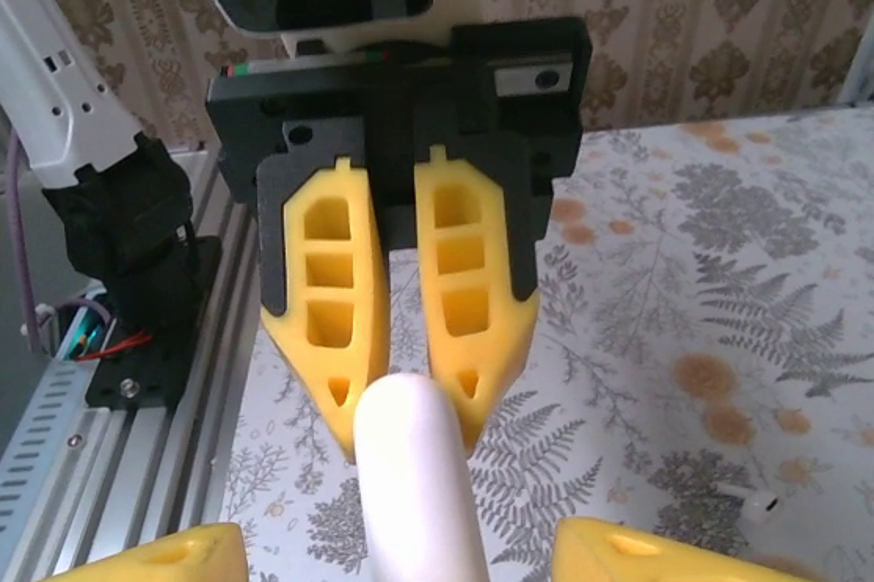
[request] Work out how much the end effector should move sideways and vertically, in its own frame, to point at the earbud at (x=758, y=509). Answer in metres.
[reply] right by 0.198, down by 0.161
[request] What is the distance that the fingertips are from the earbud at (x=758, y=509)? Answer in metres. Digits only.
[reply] 0.313
